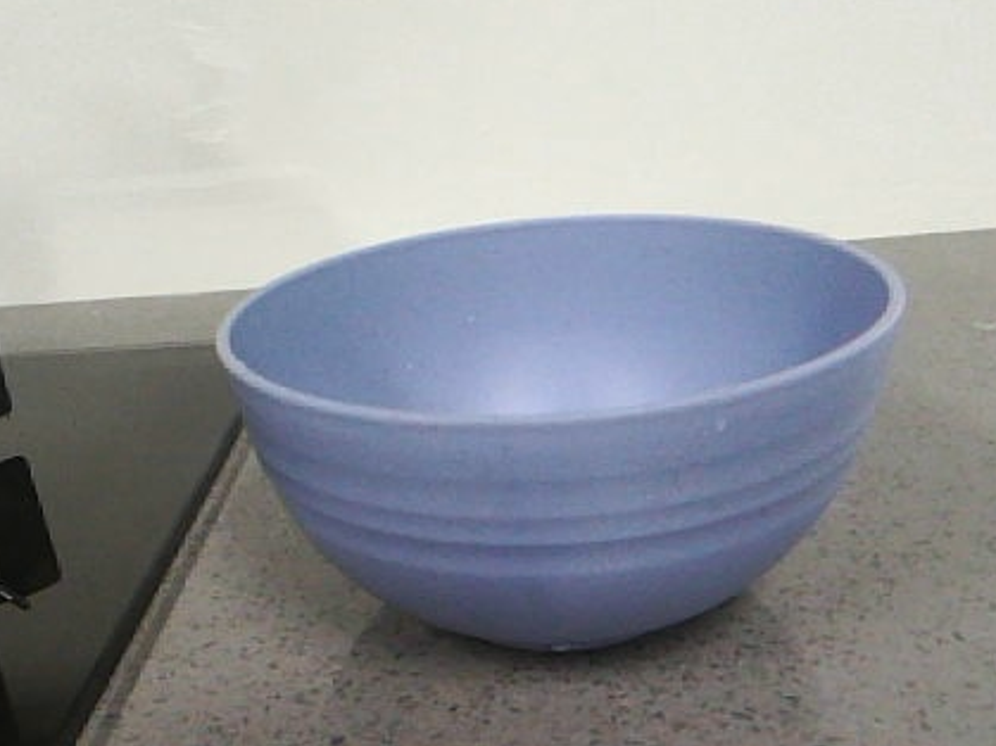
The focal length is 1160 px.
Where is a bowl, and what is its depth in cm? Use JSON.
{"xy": [550, 433], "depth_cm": 19.7}
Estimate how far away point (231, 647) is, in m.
0.281
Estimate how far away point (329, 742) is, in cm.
24.4
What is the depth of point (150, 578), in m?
0.309
